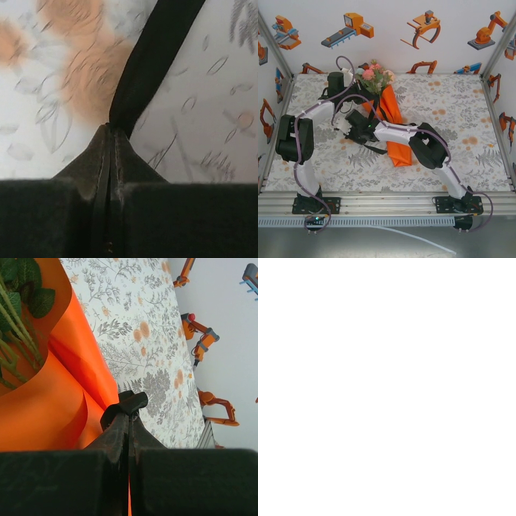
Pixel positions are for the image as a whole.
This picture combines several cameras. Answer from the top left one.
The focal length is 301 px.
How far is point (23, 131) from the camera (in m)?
0.152
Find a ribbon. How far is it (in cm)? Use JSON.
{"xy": [175, 11], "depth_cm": 14.7}
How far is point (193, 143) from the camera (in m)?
0.163
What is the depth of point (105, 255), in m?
0.068
